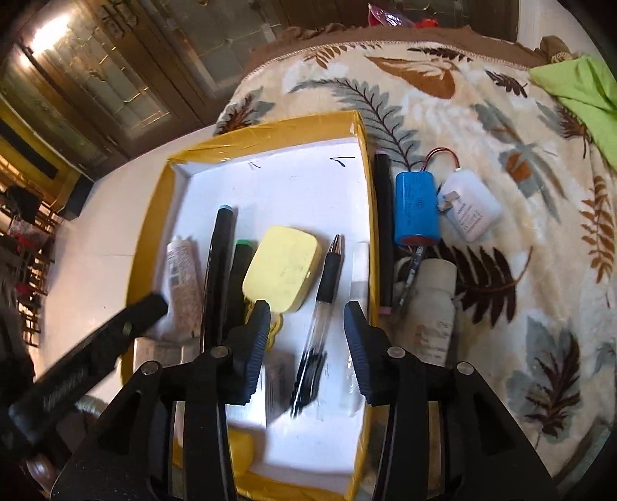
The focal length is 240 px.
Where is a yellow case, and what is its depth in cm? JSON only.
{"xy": [284, 268], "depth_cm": 16.9}
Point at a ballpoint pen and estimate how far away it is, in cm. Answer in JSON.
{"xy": [320, 308], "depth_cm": 16.7}
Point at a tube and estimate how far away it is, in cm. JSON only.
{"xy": [181, 285], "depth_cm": 20.5}
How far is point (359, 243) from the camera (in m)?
0.176
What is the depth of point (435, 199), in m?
0.165
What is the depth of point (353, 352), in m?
0.092
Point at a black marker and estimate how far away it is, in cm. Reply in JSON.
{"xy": [384, 231], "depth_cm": 17.2}
